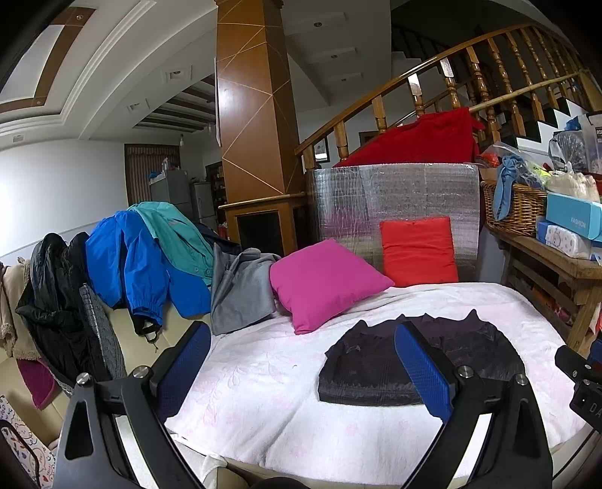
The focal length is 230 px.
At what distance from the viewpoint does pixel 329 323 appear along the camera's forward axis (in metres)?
0.788

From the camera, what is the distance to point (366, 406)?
41.8cm

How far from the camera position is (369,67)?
9.174ft

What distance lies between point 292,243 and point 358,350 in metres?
0.786

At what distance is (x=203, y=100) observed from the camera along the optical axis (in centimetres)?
304.5

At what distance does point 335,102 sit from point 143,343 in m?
4.971

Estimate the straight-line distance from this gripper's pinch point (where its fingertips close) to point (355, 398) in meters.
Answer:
0.425

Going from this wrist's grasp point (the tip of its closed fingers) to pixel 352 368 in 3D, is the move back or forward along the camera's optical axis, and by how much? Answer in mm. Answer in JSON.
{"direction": "forward", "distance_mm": 352}

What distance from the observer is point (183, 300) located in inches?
28.18

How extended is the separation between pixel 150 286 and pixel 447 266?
124.5 cm

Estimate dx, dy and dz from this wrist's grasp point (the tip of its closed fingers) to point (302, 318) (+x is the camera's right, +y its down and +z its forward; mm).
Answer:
(5, 171, 635)

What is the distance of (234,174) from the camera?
122.1 cm

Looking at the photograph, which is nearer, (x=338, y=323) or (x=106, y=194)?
(x=338, y=323)

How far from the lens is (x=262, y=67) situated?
0.970m

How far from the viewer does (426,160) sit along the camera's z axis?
1.048m

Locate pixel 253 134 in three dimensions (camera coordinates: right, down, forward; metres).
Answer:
(-0.260, -0.679, 1.119)

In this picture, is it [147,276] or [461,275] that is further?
[461,275]

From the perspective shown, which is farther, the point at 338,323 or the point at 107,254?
the point at 338,323

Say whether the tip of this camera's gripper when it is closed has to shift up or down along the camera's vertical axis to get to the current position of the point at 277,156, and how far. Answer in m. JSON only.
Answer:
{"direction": "up", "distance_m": 0.565}

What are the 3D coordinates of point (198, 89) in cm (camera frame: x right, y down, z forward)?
(-162.7, -268.0, 267.5)

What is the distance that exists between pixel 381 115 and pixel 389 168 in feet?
1.137

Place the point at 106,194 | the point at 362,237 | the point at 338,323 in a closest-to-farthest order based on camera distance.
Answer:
1. the point at 338,323
2. the point at 362,237
3. the point at 106,194

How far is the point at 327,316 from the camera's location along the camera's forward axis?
0.771 meters

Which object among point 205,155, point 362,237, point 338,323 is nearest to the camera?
point 338,323

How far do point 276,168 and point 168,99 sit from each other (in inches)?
116.35

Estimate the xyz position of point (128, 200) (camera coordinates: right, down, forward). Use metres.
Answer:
(-3.315, -1.100, 3.434)

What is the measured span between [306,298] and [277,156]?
2.492ft
